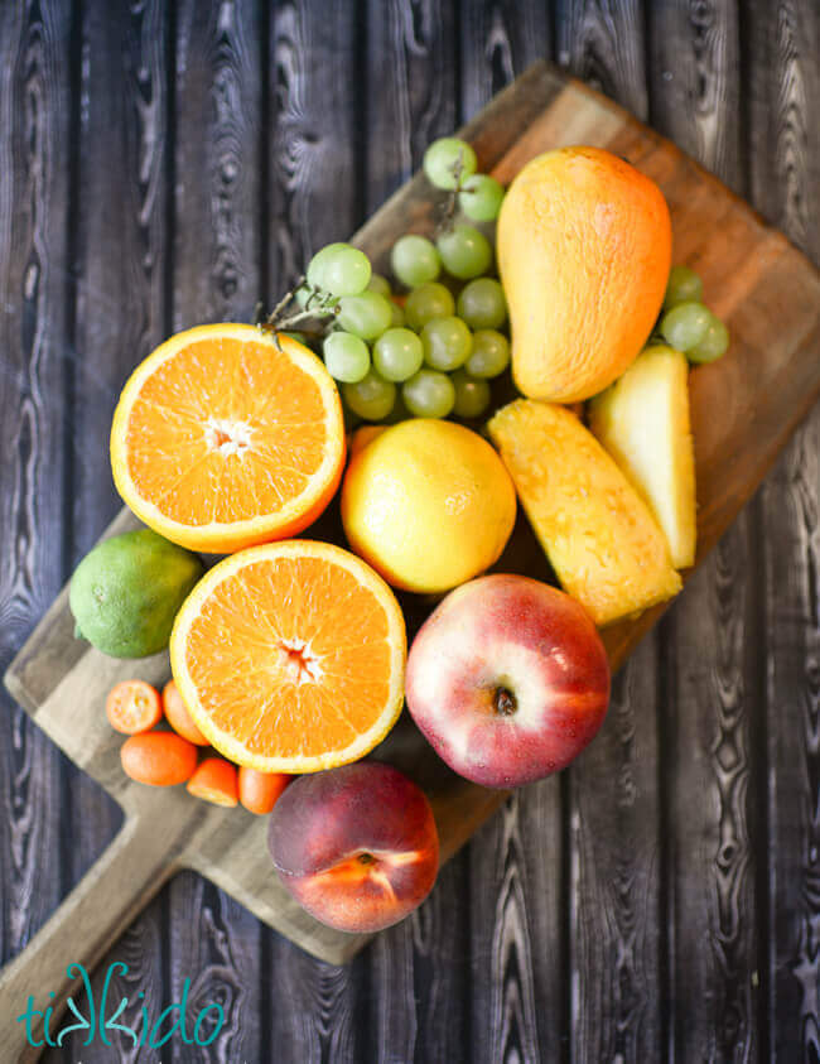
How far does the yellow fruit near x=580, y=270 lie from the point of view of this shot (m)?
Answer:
Approx. 0.347 m
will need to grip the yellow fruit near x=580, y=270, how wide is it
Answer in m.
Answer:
Approx. 0.058 m
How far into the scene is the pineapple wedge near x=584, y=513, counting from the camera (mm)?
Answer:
Approx. 360 mm
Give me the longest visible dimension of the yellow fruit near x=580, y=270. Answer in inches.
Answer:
Approx. 3.4 in
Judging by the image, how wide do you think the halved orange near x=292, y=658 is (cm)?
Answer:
Approx. 8.1 cm
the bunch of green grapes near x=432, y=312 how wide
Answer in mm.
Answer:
Approx. 103 mm
